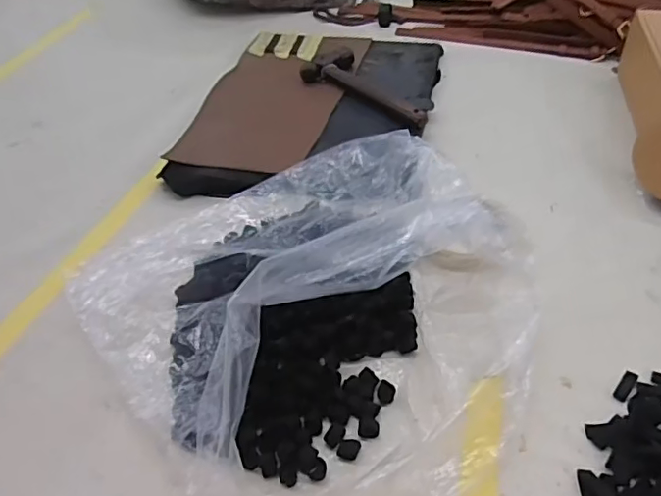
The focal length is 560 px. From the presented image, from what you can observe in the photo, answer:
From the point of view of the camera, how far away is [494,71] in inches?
29.53

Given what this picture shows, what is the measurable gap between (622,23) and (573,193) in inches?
14.12

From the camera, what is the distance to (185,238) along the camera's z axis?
0.526 m

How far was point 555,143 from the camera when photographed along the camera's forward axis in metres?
0.629

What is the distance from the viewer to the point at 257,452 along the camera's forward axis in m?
0.374

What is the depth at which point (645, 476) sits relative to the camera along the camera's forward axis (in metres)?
0.337

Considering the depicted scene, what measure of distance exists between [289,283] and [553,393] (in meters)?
0.211

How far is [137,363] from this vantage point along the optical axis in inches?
16.61

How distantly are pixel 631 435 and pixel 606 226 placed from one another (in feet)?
0.787

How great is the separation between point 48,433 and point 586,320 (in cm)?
41.3

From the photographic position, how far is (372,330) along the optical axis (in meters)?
0.429

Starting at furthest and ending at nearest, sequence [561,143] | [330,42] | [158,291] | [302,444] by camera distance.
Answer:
[330,42]
[561,143]
[158,291]
[302,444]

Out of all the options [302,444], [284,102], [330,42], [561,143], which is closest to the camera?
[302,444]

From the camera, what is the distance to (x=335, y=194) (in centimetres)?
55.1

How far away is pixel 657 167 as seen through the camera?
1.746 ft

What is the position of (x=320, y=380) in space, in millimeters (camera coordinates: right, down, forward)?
(-7, 95, 397)

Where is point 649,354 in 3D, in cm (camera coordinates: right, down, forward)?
(24.9, 8.3, 41.3)

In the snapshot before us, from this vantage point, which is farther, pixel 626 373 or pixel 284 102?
pixel 284 102

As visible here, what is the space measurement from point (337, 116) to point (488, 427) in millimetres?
419

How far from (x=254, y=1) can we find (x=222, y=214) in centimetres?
54.6

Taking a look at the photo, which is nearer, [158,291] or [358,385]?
[358,385]

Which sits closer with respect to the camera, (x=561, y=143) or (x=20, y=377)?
(x=20, y=377)

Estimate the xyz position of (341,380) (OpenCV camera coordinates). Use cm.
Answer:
(0.9, 9.8, 40.8)
